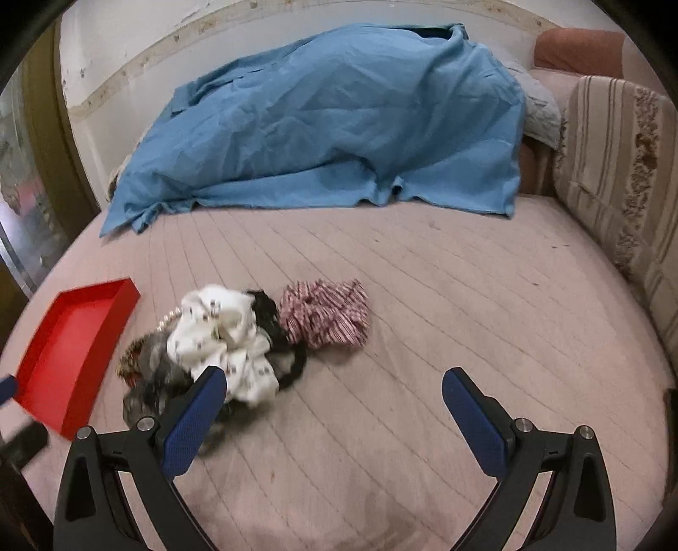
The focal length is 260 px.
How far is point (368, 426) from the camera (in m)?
0.173
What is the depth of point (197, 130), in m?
0.442
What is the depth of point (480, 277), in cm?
26.6
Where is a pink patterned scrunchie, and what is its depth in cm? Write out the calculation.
Position in the image: (321, 313)
Opposite edges: (280, 316), (367, 310)
Apparent span = √((367 - 280)² + (316 - 310)²) = 87 px
True span ≈ 7.7 cm
Depth = focal length × true span / apparent span = 260 × 7.7 / 87 = 23.0 cm
